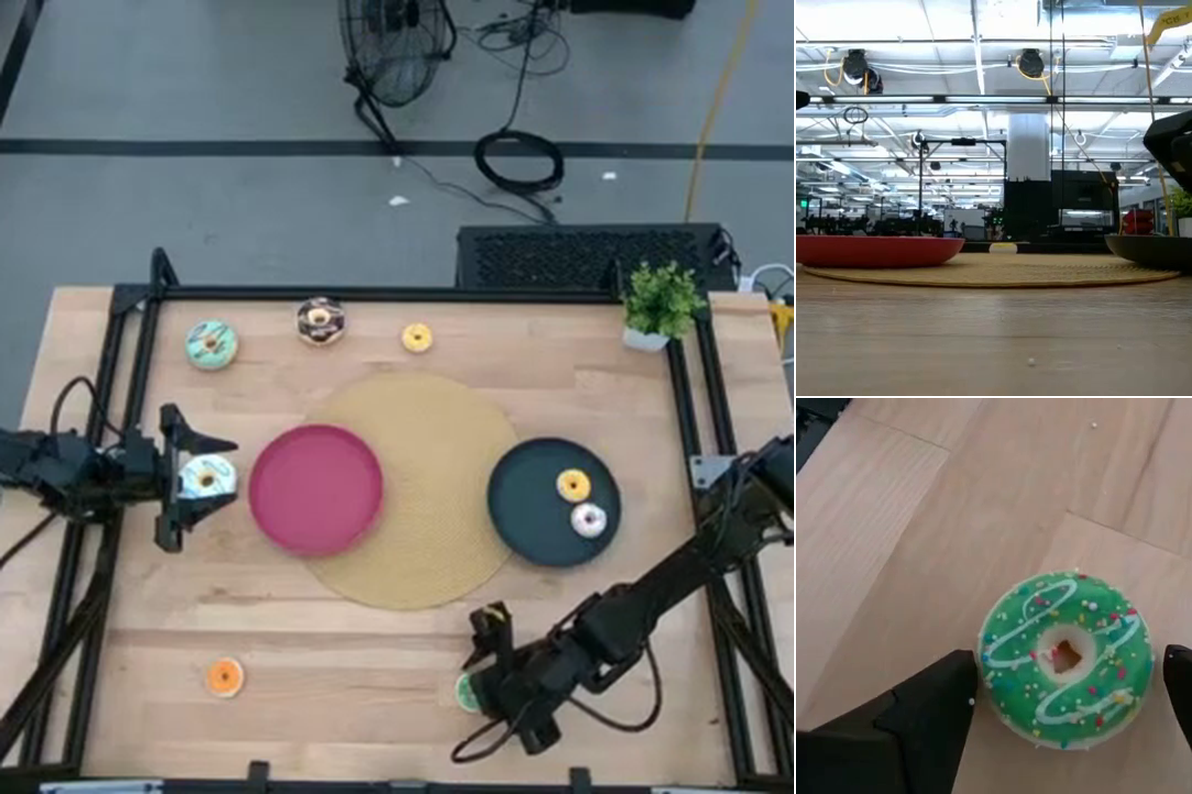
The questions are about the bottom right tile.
Operator: Could you tell me the side and height adjustment to line the gripper up with the green-iced donut located at 1062,618? Reply in plain English.
Robot: Aiming the tool tip at the green-iced donut located at 1062,618 without moving forward requires 4 mm left and 18 mm up.
